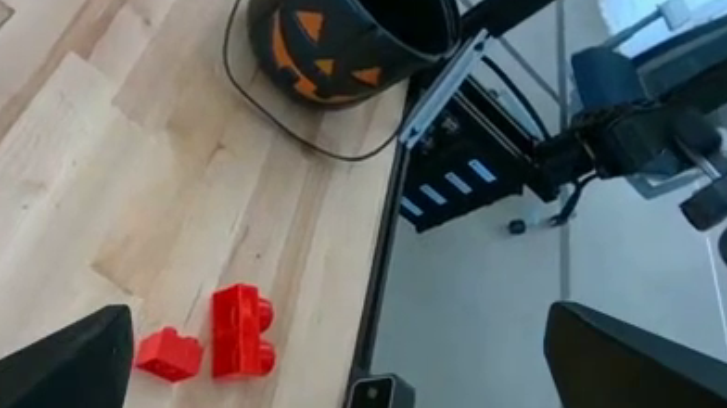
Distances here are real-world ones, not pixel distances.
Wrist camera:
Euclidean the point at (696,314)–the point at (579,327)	158.9 in
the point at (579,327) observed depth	4.0 in
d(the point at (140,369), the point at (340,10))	12.0 in
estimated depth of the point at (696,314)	143.3 in
